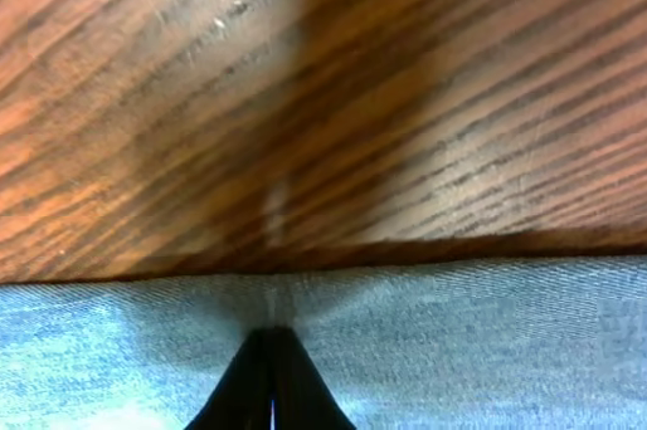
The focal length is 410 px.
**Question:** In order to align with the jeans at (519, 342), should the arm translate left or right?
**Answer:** right

